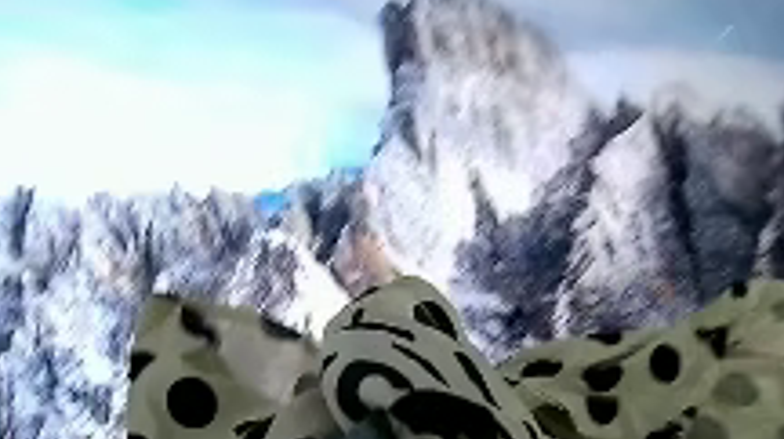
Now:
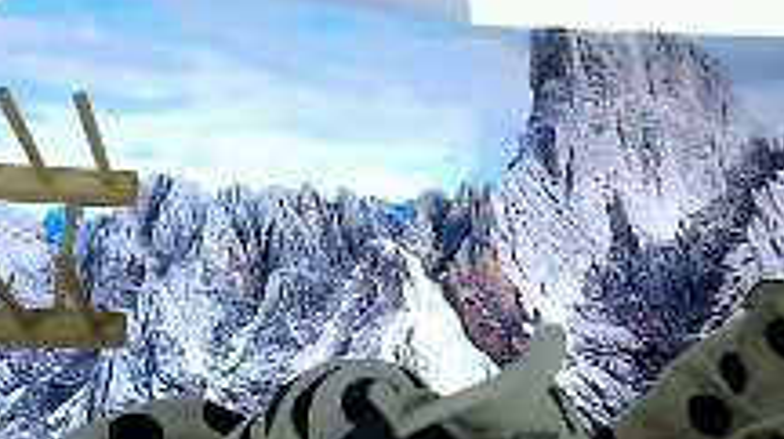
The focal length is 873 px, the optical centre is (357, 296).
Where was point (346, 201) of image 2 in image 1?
[218, 198]
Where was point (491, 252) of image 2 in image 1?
[370, 235]
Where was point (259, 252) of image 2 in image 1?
[140, 255]
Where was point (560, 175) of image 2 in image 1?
[425, 155]
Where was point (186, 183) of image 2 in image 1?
[52, 189]
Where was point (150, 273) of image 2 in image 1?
[30, 288]
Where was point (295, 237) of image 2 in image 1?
[175, 237]
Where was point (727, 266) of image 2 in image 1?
[575, 231]
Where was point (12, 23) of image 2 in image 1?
out of view
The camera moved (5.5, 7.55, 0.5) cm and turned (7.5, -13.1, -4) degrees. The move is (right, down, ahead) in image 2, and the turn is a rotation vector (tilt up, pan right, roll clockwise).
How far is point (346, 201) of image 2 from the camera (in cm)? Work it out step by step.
Same point in image 1: (218, 198)
Lens distortion: small
Corrected for the turn = (218, 198) rotated by (-7.5, 13.1, 4) degrees = (422, 311)
Disparity in y = 311 − 201 = 110 px
Pixels from centre = 311 − 296 = 15 px
Depth = (focal length × move down − pixels from centre × move ahead) / disparity = (873 × 7.55 − 15 × 0.5) / 110 = (6591.15 − 7.5) / 110 = 6583.65 / 110 = 59.9 cm
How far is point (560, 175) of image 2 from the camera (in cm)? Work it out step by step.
Same point in image 1: (425, 155)
Lens distortion: small
Corrected for the turn = (425, 155) rotated by (-7.5, 13.1, 4) degrees = (637, 279)
Disparity in y = 279 − 175 = 104 px
Pixels from centre = 279 − 296 = -17 px
Depth = (focal length × move down − pixels from centre × move ahead) / disparity = (873 × 7.55 − (-17) × 0.5) / 104 = (6591.15 − (-8.5)) / 104 = 6599.65 / 104 = 63.5 cm
